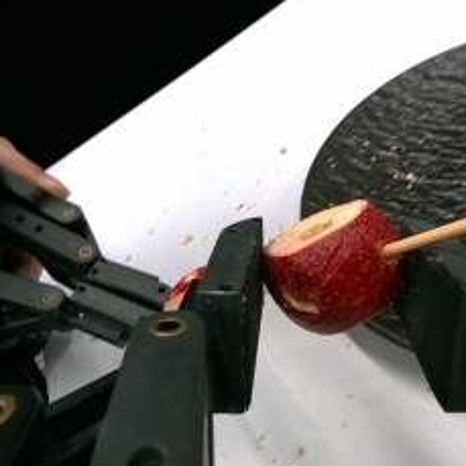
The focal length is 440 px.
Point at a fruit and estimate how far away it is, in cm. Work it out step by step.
Location: (330, 277)
Endpoints: (275, 299), (395, 239)
Size in pixels = √((395 − 275)² + (299 − 239)²) = 134 px
Real size ≈ 2.8 cm
Distance from the camera = focal length × real size ÷ size in pixels = 440 × 2.8 ÷ 134 = 9.2 cm
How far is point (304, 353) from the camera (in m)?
0.20
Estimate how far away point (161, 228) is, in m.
0.32
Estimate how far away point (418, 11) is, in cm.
37.1
